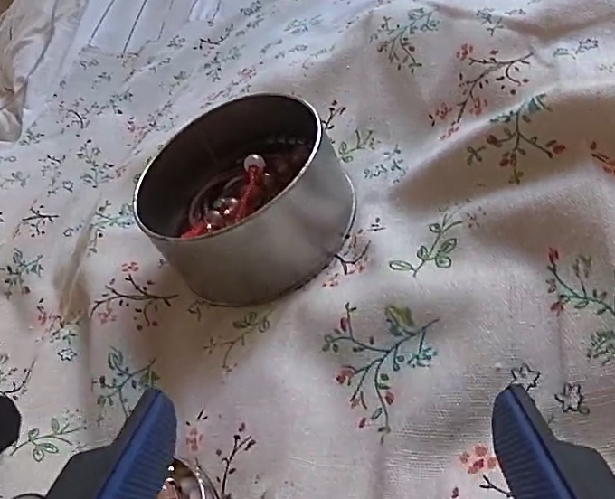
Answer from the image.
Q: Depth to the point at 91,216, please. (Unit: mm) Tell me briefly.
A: That's 353 millimetres.
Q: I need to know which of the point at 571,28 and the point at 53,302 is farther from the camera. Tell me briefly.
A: The point at 53,302.
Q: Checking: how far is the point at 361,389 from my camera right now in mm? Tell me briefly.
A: Around 188 millimetres.
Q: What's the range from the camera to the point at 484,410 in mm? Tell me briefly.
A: Roughly 159 millimetres.
